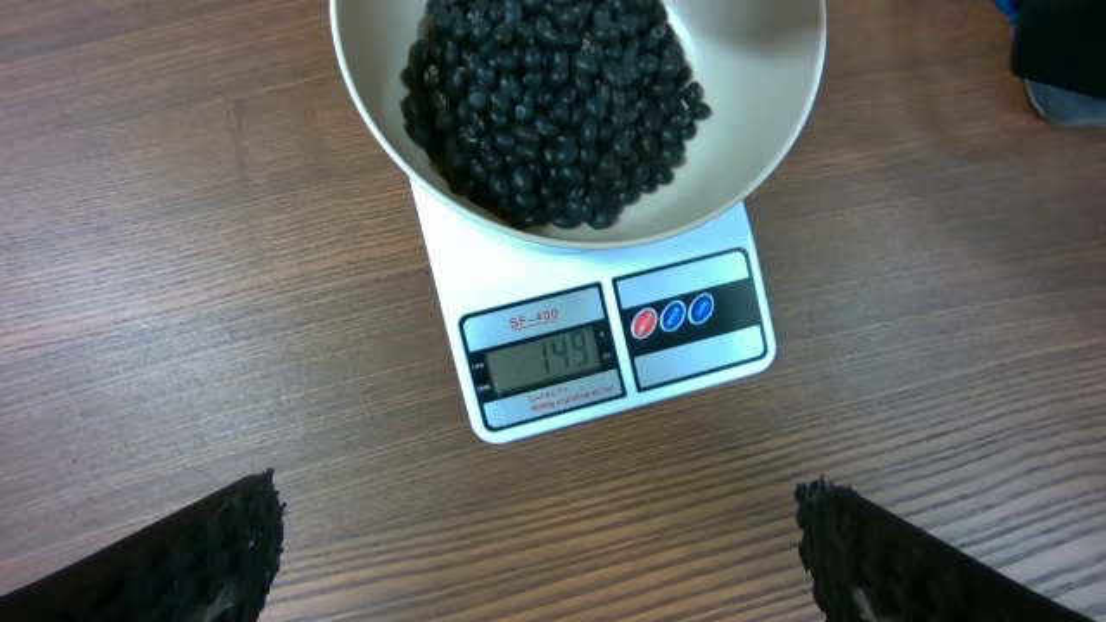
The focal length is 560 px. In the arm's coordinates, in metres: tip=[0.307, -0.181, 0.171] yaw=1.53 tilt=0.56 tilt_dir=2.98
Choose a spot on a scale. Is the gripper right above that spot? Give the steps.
Scale: pixel (693, 382)
Going straight down, the gripper lands at: (525, 421)
Offset right in the picture ≈ 0.080 m
Offset up in the picture ≈ 0.018 m
Picture right, in the arm's axes = (cos(yaw), sin(yaw)) = (cos(1.53), sin(1.53)) = (0.041, 0.999)
Picture up, in the arm's axes = (-sin(yaw), cos(yaw)) = (-0.999, 0.041)
Move = offset right · picture right + offset up · picture up = 0.080 · (0.041, 0.999) + 0.018 · (-0.999, 0.041) = (-0.015, 0.081) m
New position = tip + move = (0.307, -0.181) + (-0.015, 0.081) = (0.292, -0.100) m
Length of the move = √((-0.015)² + 0.081²) = 0.082 m
Lined up (within 0.02 m)? 0.082 ≥ 0.02, so no
